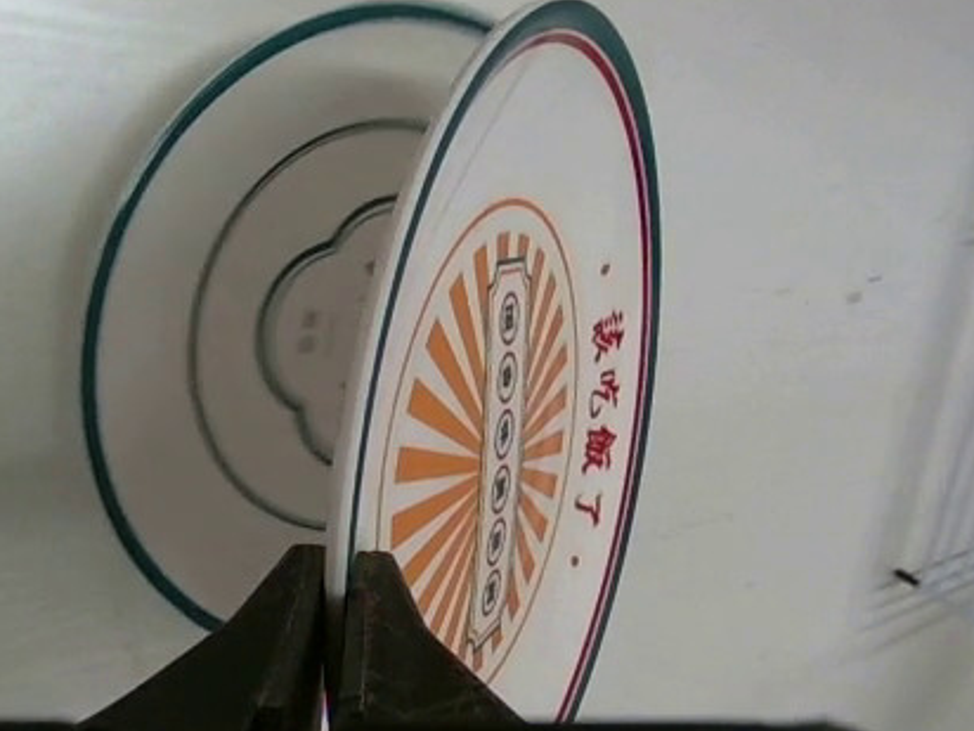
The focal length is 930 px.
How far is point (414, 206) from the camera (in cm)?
14.7
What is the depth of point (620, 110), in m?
0.208
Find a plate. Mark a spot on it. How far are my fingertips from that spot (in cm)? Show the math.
Where the fingertips would meet: pixel (341, 570), depth ≈ 14.9 cm
Plate: pixel (247, 233), depth ≈ 24.5 cm
Forward = object depth − fingertip depth = 24.5 − 14.9 = 9.6 cm
Right of the fingertips ≈ -2.8 cm
Down from the fingertips ≈ -7.8 cm
Distance = √(forward² + right² + down²) = √(9.6² + (-2.8)² + (-7.8)²) = 12.7 cm
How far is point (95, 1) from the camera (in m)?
0.208
